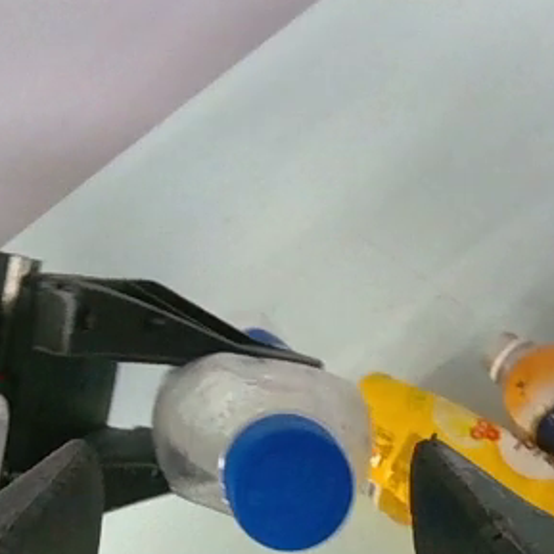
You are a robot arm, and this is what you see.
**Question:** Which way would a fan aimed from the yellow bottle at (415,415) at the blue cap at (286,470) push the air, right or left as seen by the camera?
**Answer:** left

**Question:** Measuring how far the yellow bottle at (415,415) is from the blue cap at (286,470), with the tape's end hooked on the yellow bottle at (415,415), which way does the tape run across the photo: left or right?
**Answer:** left

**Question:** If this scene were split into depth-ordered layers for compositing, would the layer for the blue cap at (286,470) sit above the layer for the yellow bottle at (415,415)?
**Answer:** yes

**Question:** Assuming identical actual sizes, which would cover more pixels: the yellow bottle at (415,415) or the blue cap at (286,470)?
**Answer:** the blue cap

